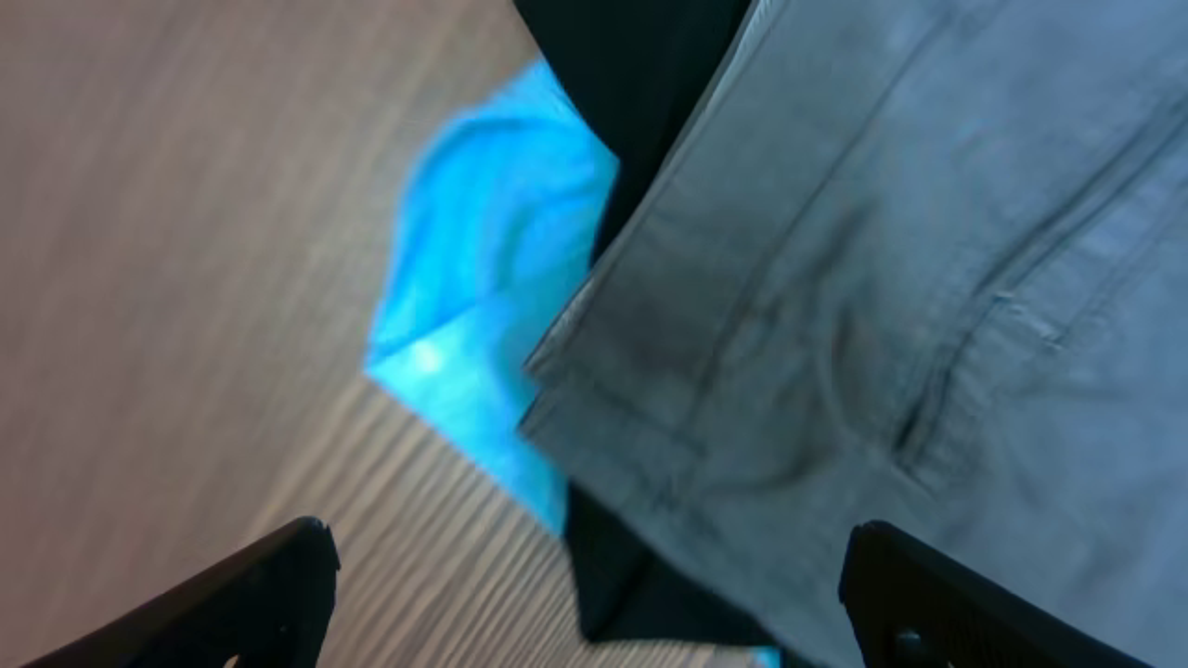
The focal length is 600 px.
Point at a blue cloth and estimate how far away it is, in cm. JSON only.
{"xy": [487, 260], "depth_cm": 19.6}
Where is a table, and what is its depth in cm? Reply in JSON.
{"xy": [186, 279], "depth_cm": 21.2}
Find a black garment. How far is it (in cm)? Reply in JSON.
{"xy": [639, 75], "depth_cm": 18.5}
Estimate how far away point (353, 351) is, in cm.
21.4
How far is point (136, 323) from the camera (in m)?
0.215
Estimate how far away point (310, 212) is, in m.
0.208
